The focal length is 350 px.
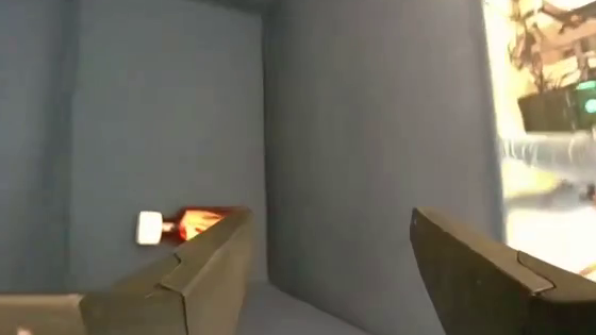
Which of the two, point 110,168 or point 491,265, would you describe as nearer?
point 491,265

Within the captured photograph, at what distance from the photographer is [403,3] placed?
0.259 meters

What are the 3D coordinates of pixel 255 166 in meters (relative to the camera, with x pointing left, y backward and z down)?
(0.050, -0.411, -0.001)

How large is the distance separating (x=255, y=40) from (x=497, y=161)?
32.4 cm

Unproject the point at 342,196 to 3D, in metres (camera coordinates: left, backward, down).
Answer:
(-0.039, -0.308, 0.025)

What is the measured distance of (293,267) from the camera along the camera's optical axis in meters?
0.364

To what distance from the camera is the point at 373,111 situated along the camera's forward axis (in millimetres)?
281

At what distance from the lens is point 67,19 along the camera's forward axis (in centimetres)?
33.2

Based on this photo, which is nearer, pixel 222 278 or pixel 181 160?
pixel 222 278

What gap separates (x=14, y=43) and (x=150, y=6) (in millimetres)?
131

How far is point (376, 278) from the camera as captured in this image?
0.273 m

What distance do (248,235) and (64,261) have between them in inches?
11.75

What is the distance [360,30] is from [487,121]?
14.1 centimetres

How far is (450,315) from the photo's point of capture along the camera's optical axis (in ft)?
0.274

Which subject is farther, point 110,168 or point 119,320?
point 110,168

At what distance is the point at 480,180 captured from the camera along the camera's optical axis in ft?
0.690

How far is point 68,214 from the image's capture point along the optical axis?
1.038 ft

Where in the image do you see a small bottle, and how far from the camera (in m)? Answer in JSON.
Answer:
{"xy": [179, 223], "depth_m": 0.349}
